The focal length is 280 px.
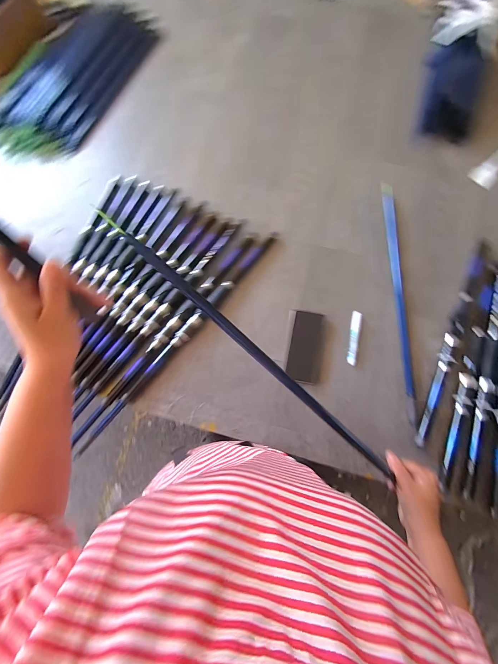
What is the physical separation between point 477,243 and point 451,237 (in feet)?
0.180

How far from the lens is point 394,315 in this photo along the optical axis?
0.647m

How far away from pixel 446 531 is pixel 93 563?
162.9 cm

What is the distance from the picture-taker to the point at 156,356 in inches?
23.77

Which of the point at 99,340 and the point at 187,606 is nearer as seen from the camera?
the point at 187,606

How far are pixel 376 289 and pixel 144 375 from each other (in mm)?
557

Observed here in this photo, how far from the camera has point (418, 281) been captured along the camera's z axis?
0.680 meters

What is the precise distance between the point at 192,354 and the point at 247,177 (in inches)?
19.58

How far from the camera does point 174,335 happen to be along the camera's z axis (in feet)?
2.010

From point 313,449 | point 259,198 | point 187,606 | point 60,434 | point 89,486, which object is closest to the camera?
point 187,606

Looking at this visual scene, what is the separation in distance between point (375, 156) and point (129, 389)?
0.855 meters

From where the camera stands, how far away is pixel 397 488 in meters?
0.439

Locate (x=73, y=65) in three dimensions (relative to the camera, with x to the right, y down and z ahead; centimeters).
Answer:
(-56.2, -84.5, 89.9)

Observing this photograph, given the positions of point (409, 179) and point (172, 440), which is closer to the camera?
point (409, 179)

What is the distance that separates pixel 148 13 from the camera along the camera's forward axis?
0.997 m

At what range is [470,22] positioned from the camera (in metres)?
0.841

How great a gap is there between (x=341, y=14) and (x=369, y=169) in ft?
2.876

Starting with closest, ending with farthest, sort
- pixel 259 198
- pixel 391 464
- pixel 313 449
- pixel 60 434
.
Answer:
pixel 60 434, pixel 391 464, pixel 313 449, pixel 259 198

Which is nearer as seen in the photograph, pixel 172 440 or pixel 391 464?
pixel 391 464

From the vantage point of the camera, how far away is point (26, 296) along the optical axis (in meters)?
0.255

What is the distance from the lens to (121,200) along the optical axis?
73.1cm

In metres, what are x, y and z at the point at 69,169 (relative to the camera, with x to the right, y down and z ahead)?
(-0.523, -0.472, 0.814)

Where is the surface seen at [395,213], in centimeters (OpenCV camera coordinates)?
(36.3, -29.3, 73.1)
